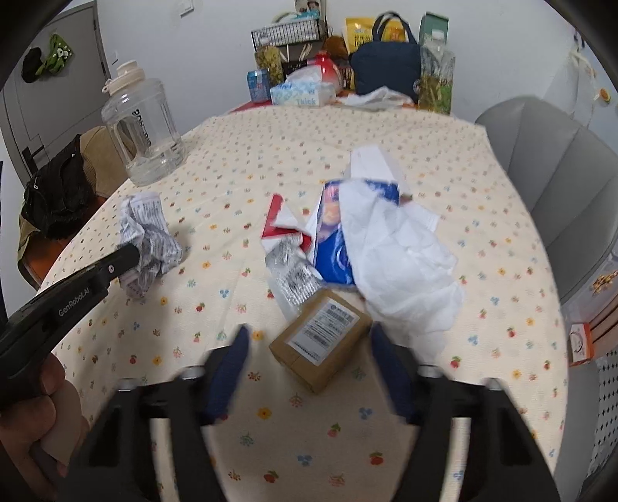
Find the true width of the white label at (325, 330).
19 millimeters
